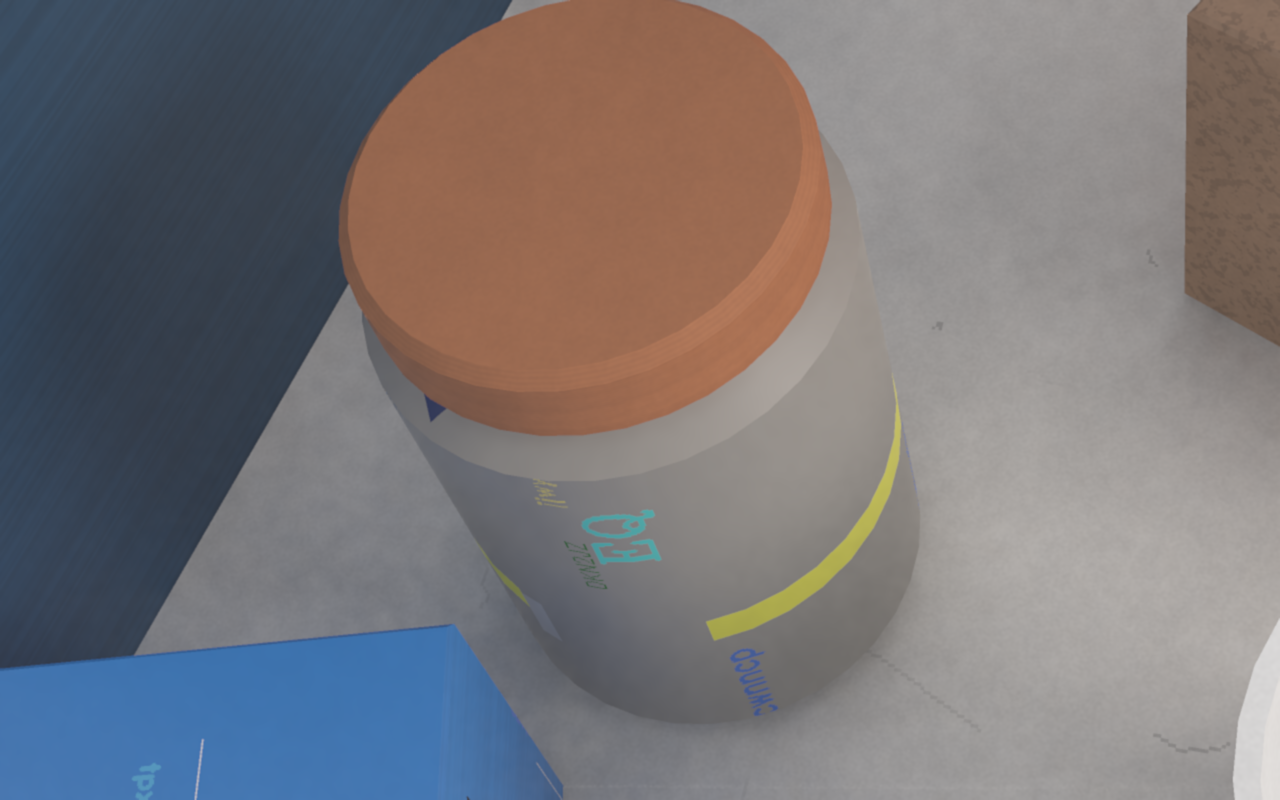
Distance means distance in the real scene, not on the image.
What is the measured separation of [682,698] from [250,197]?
0.124 meters

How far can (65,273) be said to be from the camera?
333 mm

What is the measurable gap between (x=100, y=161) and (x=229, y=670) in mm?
93

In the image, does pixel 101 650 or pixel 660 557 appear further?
pixel 101 650

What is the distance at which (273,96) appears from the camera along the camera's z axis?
14.70 inches

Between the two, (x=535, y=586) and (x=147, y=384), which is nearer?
(x=535, y=586)

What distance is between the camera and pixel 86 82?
1.071 feet

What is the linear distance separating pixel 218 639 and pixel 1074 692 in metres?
0.154

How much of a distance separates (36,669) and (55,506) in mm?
50

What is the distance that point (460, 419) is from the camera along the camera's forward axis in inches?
10.84

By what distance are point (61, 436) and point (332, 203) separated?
0.082 meters

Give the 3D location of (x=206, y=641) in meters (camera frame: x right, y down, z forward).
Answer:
(-0.080, 0.044, 0.375)

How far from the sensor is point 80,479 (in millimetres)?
350

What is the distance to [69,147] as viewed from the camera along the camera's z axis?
1.072 feet

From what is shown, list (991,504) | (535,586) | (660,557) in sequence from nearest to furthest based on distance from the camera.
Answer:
(660,557)
(535,586)
(991,504)

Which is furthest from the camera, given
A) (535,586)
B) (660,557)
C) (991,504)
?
(991,504)

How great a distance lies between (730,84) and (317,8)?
0.429 feet

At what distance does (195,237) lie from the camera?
1.189 feet

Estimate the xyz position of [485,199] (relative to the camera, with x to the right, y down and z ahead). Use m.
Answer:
(-0.021, -0.027, 0.273)

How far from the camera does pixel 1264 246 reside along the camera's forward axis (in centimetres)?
33.8

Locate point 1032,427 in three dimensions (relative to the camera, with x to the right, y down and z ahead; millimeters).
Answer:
(70, 5, 361)

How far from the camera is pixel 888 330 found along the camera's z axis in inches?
14.90

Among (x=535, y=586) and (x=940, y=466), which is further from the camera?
(x=940, y=466)
